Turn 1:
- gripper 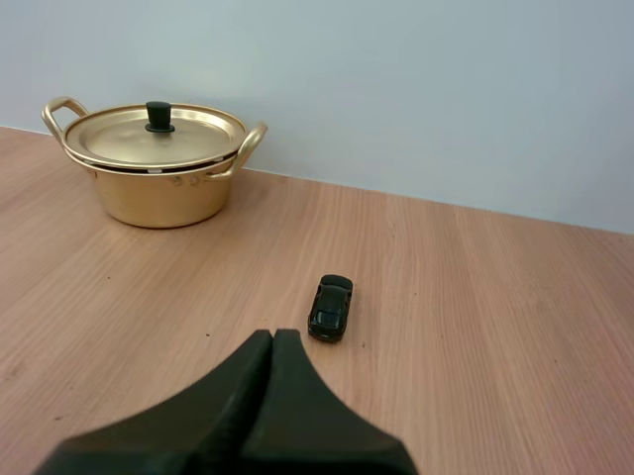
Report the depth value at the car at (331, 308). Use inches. 11.1
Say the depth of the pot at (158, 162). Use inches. 12.7
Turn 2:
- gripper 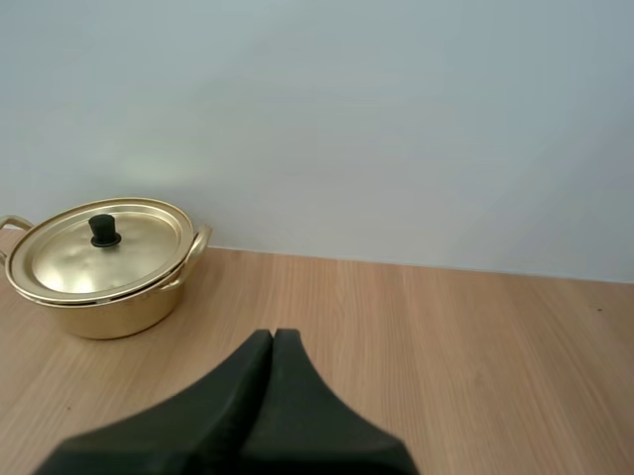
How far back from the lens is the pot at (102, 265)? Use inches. 14.1
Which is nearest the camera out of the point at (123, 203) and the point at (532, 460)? point at (532, 460)
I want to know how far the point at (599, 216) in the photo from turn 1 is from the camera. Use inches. 18.1
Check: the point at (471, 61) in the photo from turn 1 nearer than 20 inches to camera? Yep
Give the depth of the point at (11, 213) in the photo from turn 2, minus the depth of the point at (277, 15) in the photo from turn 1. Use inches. 4.2
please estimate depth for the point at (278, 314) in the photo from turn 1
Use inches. 11.7
